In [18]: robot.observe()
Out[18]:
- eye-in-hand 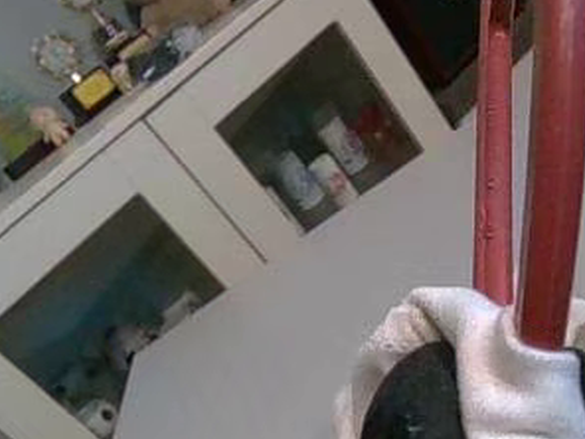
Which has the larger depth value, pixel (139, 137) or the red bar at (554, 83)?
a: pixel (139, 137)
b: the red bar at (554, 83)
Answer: a
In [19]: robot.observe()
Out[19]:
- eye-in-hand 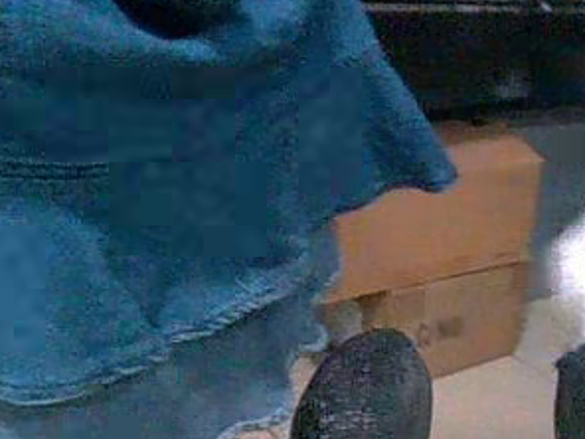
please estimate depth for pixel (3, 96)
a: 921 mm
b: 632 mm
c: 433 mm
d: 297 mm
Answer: c
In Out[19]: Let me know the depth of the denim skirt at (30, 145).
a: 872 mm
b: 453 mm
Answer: b
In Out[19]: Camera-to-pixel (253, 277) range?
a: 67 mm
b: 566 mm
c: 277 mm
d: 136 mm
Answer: b
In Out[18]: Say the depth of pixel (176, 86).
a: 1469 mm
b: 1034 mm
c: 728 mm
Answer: b
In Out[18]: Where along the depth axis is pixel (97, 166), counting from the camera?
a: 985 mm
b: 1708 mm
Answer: a
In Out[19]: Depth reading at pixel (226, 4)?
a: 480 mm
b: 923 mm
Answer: a
